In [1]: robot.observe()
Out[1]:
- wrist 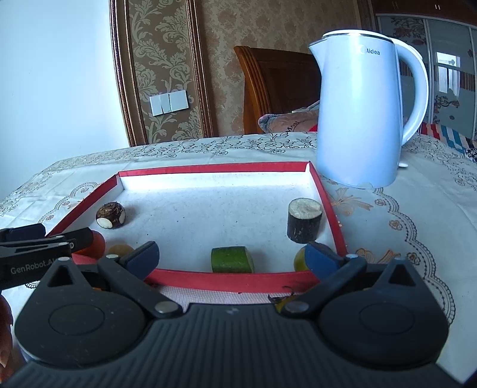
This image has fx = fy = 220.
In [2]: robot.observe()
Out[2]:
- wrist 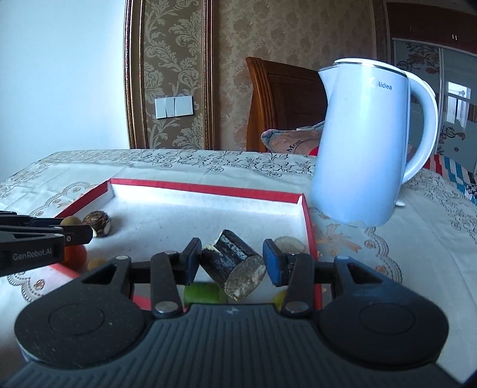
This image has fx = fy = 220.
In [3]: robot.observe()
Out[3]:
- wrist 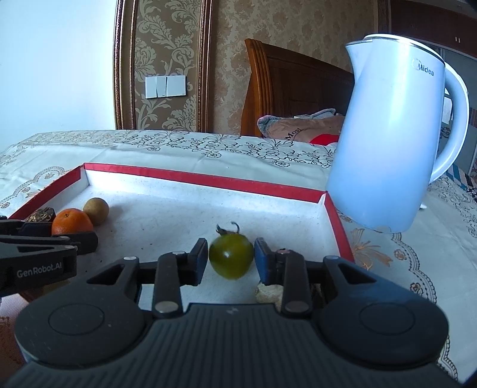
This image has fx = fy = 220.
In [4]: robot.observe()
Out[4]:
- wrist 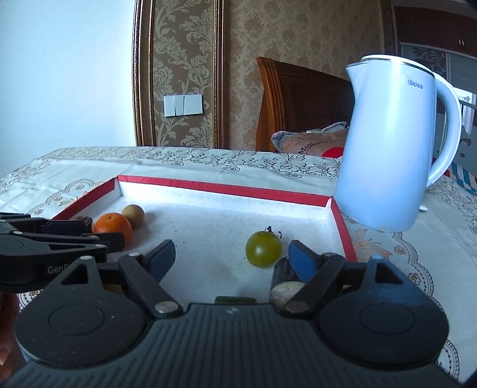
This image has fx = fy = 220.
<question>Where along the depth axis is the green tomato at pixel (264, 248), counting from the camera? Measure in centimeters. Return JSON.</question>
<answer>{"estimate_cm": 18.8}</answer>
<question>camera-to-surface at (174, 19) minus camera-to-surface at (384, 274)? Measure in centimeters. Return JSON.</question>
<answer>{"estimate_cm": 64.8}</answer>
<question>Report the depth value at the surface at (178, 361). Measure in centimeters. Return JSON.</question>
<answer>{"estimate_cm": 3.6}</answer>
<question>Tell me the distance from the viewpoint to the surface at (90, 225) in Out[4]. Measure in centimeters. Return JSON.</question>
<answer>{"estimate_cm": 21.7}</answer>
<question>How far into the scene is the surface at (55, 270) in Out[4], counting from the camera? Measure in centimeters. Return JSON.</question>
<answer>{"estimate_cm": 8.5}</answer>
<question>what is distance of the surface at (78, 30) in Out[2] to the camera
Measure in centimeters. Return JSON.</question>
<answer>{"estimate_cm": 59.5}</answer>
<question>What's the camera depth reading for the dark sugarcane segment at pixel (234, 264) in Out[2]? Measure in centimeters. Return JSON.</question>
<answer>{"estimate_cm": 11.9}</answer>
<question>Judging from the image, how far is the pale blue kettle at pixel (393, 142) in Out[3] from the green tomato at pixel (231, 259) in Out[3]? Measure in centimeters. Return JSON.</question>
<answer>{"estimate_cm": 21.1}</answer>
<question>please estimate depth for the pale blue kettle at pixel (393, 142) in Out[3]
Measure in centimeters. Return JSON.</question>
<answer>{"estimate_cm": 19.3}</answer>
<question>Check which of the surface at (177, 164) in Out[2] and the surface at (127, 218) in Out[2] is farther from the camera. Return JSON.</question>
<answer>{"estimate": "surface at (177, 164) in Out[2]"}</answer>
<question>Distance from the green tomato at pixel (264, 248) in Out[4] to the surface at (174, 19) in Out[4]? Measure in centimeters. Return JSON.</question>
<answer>{"estimate_cm": 97.1}</answer>
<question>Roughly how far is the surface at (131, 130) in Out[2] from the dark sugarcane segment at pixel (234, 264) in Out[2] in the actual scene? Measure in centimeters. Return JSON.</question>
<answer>{"estimate_cm": 89.0}</answer>
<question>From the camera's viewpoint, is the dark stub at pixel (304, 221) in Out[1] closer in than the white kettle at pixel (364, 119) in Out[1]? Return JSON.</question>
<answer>{"estimate": true}</answer>
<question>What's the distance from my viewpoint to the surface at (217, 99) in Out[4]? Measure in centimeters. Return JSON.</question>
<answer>{"estimate_cm": 97.2}</answer>
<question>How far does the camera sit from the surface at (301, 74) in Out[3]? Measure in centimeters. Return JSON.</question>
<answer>{"estimate_cm": 115.4}</answer>
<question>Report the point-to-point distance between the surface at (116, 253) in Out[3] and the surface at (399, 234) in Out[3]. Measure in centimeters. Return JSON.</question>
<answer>{"estimate_cm": 31.7}</answer>
